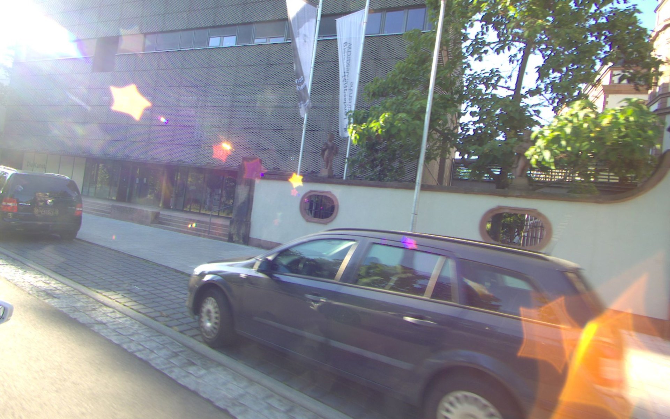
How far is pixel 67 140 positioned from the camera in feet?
79.1

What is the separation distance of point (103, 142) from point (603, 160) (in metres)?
26.4

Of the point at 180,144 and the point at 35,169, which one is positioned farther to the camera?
the point at 35,169

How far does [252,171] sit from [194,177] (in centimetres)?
1355

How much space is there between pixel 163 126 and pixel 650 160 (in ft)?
72.9

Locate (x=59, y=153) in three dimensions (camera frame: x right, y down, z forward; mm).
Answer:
(-18500, -4217, 22961)

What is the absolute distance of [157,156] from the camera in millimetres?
20873

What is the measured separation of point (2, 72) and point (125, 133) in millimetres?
22421

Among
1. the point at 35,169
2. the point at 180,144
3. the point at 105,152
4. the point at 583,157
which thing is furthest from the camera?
the point at 35,169

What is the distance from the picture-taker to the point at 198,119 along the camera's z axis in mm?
19780

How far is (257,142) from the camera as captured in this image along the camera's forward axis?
59.6 ft

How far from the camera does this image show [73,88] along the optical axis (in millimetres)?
24159

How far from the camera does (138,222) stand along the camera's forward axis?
15074mm

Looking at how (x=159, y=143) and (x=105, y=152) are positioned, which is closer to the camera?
(x=159, y=143)

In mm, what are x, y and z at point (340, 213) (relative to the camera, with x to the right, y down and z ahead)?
(125, -168, 10335)

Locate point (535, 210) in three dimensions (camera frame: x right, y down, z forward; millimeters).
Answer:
(4420, -173, 7656)

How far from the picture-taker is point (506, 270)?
8.36 ft

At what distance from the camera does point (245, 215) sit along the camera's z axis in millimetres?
12314

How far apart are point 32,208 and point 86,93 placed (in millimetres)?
20304

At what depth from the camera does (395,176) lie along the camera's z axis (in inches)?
501

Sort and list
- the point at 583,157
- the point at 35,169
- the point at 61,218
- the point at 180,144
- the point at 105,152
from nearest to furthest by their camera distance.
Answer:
the point at 583,157 → the point at 61,218 → the point at 180,144 → the point at 105,152 → the point at 35,169

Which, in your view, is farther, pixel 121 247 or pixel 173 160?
pixel 173 160

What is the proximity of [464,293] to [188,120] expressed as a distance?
817 inches
